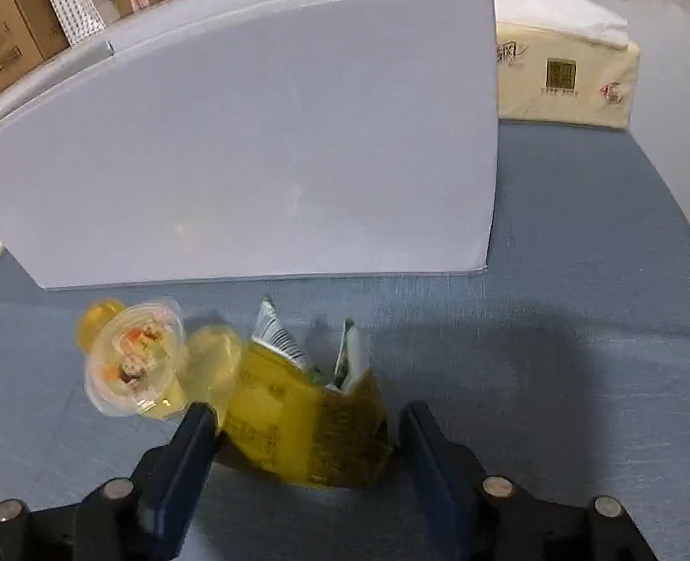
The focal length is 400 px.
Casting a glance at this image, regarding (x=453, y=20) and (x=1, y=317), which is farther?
(x=1, y=317)

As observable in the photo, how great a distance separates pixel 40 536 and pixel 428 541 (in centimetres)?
10.8

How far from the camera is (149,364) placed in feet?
0.414

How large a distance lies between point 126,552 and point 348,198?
0.132 m

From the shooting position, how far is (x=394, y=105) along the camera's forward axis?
116 millimetres

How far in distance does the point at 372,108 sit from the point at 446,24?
0.122ft

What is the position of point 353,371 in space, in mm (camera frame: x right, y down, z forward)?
(2, 26, 109)

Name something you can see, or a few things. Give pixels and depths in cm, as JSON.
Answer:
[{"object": "big white box", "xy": [248, 136], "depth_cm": 12.8}, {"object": "crinkly yellow snack bag", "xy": [306, 425], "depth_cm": 10.0}]

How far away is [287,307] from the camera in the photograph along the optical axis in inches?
6.85

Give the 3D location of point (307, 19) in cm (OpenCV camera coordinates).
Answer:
(-0.9, -7.5, 9.5)

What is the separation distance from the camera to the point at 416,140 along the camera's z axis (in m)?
0.125

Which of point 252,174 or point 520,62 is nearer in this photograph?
point 252,174

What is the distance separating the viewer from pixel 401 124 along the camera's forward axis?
0.397 feet

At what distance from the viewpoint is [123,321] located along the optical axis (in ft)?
0.461

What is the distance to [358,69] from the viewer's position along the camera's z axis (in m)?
0.107

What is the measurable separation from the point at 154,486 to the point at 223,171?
112 mm

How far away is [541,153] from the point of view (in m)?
0.228

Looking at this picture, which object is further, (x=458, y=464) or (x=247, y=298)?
(x=247, y=298)
